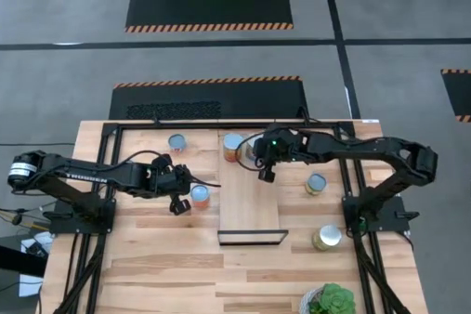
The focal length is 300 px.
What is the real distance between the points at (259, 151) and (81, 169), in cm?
47.6
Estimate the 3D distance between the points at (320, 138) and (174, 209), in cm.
45.8
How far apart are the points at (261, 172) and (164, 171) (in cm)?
29.3
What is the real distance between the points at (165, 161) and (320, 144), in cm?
44.2
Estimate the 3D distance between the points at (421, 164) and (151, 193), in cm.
63.5
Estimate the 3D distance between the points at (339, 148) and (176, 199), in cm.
47.4
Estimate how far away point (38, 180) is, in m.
0.666
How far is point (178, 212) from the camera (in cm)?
87.1
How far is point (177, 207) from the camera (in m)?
0.872
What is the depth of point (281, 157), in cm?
87.3
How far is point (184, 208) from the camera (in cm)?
86.4
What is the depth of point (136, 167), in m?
0.733
